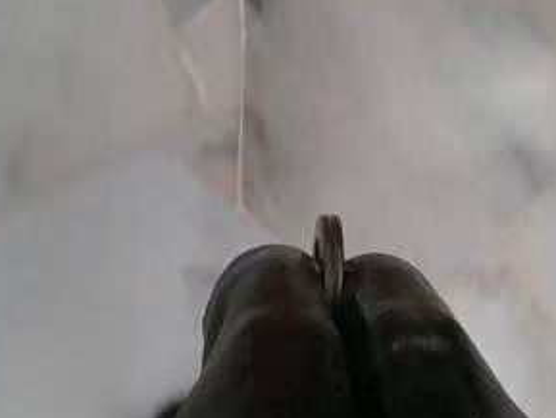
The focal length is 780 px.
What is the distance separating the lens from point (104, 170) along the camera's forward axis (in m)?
0.658

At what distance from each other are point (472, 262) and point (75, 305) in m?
0.338

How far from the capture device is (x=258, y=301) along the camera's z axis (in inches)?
2.91

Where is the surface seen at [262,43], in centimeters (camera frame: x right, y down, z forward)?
(-1.4, -14.4, 68.0)

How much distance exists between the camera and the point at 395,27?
0.689 meters

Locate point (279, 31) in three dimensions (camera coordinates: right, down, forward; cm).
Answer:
(0.1, -15.4, 68.2)

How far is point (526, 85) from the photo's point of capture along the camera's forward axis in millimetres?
690

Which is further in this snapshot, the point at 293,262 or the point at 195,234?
the point at 195,234

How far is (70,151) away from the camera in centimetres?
65.8

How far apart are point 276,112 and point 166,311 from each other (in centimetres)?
19.3

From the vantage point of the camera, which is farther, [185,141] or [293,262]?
[185,141]

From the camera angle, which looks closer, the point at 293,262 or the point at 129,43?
the point at 293,262

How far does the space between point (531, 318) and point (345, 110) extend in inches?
9.52

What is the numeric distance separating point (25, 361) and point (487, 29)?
0.490m

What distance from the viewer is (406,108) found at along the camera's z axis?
26.81 inches

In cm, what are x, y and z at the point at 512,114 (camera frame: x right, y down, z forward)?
(20.6, -8.3, 68.6)

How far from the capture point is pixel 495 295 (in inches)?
26.19

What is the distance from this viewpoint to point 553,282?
67.0cm

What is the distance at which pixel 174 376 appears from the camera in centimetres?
64.0

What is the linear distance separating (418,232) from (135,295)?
247mm

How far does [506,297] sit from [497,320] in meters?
0.022
